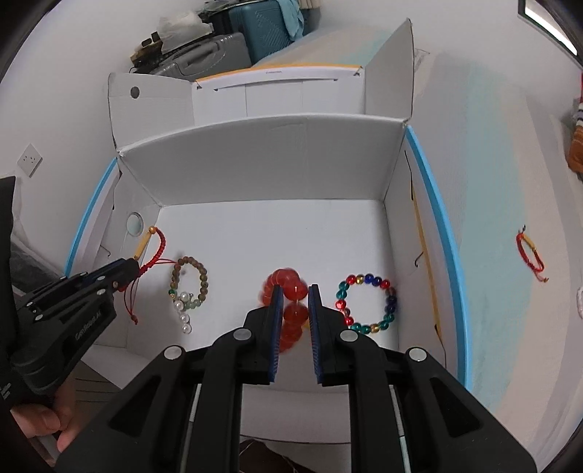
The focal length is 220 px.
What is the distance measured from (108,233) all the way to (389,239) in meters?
0.335

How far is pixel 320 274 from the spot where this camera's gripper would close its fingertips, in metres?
0.105

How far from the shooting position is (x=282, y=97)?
36.0cm

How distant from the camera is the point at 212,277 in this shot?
0.241 m

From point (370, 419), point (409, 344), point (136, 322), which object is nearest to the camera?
point (370, 419)

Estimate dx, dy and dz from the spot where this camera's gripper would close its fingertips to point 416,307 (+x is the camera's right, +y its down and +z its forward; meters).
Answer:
(0.096, 0.021, 0.029)

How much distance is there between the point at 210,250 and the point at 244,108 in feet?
0.946

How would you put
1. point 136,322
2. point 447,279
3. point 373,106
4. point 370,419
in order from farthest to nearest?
point 373,106, point 136,322, point 447,279, point 370,419

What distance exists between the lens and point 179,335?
21.0 cm

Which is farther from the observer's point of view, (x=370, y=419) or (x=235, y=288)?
(x=235, y=288)

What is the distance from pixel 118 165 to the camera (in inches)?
8.04

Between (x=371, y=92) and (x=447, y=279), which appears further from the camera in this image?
(x=371, y=92)

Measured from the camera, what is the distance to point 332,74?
33.0 centimetres

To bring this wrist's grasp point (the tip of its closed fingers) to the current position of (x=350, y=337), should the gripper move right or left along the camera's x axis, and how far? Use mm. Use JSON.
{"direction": "right", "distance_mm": 18}

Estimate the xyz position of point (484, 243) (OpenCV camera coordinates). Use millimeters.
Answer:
(251, 8, 224)

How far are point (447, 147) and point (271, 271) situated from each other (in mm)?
375

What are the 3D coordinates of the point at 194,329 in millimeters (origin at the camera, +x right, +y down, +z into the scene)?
(-113, 102, 213)

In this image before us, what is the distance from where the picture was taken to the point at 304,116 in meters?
0.178

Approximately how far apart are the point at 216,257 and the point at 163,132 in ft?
0.775

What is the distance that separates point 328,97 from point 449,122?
0.282 metres

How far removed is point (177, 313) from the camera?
224mm

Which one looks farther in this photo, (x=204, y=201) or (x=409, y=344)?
(x=204, y=201)

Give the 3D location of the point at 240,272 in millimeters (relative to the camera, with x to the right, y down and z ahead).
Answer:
(-63, 39, 241)

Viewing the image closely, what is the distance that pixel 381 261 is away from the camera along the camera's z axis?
23.2cm

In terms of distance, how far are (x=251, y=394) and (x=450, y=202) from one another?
0.345 meters

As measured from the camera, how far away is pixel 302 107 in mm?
366

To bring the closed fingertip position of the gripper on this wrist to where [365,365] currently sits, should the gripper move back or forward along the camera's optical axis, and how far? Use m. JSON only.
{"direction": "back", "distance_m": 0.070}
